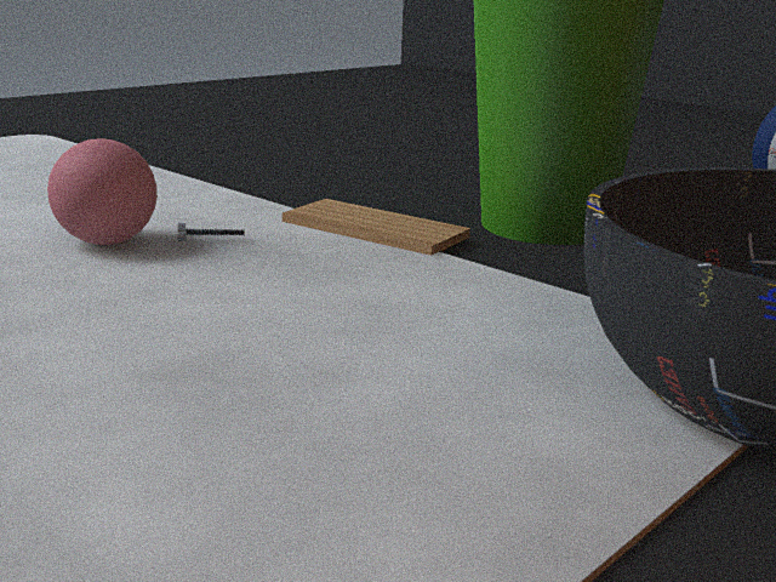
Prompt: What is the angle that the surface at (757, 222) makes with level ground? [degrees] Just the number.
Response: 81

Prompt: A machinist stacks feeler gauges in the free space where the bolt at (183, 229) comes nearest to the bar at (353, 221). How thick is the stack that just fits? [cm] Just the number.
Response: 3.0

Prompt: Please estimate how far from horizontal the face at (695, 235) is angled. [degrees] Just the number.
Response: 75

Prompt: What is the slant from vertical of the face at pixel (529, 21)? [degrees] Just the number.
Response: 6

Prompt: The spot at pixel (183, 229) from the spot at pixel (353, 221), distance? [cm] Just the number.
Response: 7.0

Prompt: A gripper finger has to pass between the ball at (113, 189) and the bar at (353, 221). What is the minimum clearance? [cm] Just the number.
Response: 5.6

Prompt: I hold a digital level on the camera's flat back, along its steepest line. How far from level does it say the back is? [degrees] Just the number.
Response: 70

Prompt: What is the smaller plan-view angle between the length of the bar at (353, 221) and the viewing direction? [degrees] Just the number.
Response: 58

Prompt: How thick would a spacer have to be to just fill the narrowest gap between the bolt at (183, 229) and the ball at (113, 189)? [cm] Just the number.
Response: 1.0

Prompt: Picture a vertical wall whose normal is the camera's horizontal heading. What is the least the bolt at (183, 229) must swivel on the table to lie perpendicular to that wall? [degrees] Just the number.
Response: 84

